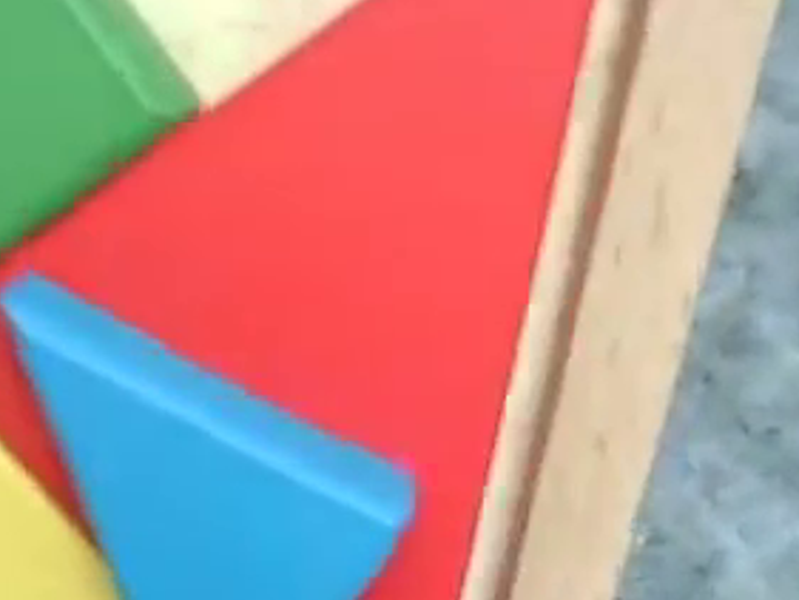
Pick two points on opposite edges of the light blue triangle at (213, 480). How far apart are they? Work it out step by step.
True size ~ 2.0 cm
Opposite edges: (92, 532), (327, 433)
Apparent size = sqrt((327 - 92)**2 + (532 - 433)**2) = 255 px
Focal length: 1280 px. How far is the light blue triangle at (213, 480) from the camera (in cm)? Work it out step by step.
Depth = focal length * true size / apparent size = 1280 * 2.0 / 255 = 10.0 cm
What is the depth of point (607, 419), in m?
0.11
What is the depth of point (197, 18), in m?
0.10
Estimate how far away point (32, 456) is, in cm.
10.7
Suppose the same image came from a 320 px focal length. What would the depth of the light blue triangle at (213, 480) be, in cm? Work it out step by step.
Depth = focal length * true size / apparent size = 320 * 2.0 / 255 = 2.5 cm
